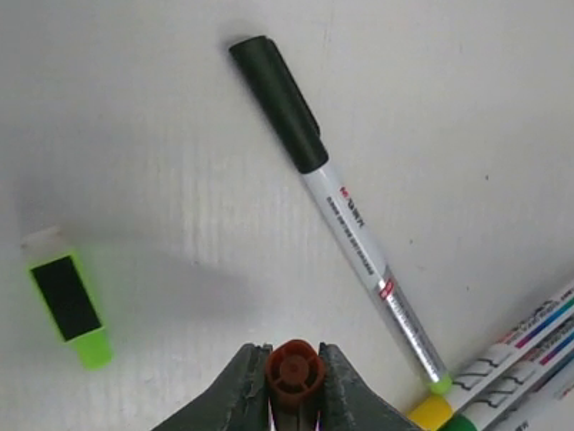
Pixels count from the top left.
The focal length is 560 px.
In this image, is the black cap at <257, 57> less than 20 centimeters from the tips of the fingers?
yes

